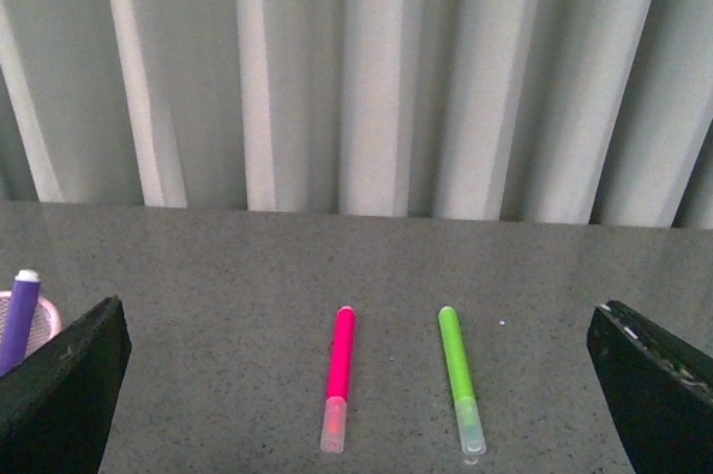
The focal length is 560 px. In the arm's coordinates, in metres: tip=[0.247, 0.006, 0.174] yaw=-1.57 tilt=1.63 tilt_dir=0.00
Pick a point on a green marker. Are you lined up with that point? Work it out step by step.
Green marker: pixel (458, 378)
Going straight down, the gripper lands: below the image
Gap right in the image ~ 0.099 m
Gap up in the image ~ 0.228 m
Image right, in the arm's axes = (cos(yaw), sin(yaw)) = (cos(-1.57), sin(-1.57)) = (0.001, -1.000)
Image up, in the arm's axes = (-sin(yaw), cos(yaw)) = (1.000, 0.001)
Move = gap right * image right + gap up * image up = 0.099 * (0.001, -1.000) + 0.228 * (1.000, 0.001) = (0.228, -0.099) m
Target = tip + move = (0.247, 0.006) + (0.228, -0.099) = (0.475, -0.093) m
Distance to move = sqrt(0.228**2 + (-0.099)**2) = 0.249 m
Lined up (within 0.02 m)? 0.249 >= 0.02, so no
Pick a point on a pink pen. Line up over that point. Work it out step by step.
Pink pen: pixel (338, 375)
Going straight down, the gripper lands: below the image
Gap right in the image ~ 0.011 m
Gap up in the image ~ 0.231 m
Image right, in the arm's axes = (cos(yaw), sin(yaw)) = (cos(-1.57), sin(-1.57)) = (0.001, -1.000)
Image up, in the arm's axes = (-sin(yaw), cos(yaw)) = (1.000, 0.001)
Move = gap right * image right + gap up * image up = 0.011 * (0.001, -1.000) + 0.231 * (1.000, 0.001) = (0.231, -0.011) m
Target = tip + move = (0.247, 0.006) + (0.231, -0.011) = (0.478, -0.005) m
Distance to move = sqrt(0.231**2 + (-0.011)**2) = 0.231 m
Lined up before moving (within 0.02 m)? 0.231 >= 0.02, so no
